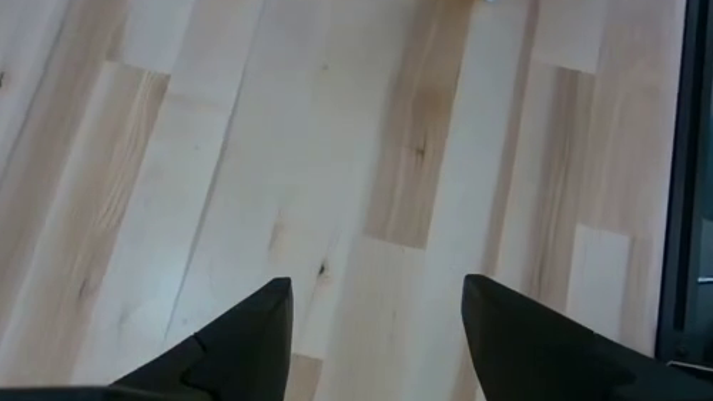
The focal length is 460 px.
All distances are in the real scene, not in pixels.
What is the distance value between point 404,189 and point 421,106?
5.5 centimetres

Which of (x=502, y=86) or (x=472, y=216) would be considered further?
(x=502, y=86)

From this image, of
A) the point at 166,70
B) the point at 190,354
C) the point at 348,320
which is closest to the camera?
the point at 190,354

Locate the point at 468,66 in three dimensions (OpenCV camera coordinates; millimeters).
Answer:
(71, -86, 303)

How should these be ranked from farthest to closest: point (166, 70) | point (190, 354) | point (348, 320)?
point (166, 70)
point (348, 320)
point (190, 354)

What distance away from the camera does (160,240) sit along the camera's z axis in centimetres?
26.4

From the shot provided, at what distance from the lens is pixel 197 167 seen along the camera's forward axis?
0.275 metres

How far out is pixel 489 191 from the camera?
0.284 meters

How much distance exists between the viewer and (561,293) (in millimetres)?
273

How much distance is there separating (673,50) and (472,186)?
168 millimetres

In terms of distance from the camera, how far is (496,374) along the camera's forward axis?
3.49 inches

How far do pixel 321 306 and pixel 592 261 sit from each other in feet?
0.534

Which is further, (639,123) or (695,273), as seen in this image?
(639,123)

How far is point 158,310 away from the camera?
0.835 feet

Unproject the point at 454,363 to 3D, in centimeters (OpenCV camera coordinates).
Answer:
(5.5, 9.2, 26.0)

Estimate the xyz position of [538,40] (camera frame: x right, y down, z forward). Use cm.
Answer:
(11.8, -10.4, 31.0)

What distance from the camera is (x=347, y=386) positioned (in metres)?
0.253

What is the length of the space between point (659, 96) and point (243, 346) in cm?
33.1

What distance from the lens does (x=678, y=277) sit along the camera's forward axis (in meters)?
0.278

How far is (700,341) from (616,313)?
1.83 inches

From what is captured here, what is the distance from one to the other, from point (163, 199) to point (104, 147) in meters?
0.050

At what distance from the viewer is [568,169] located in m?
0.291

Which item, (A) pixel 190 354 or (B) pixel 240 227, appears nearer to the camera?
(A) pixel 190 354
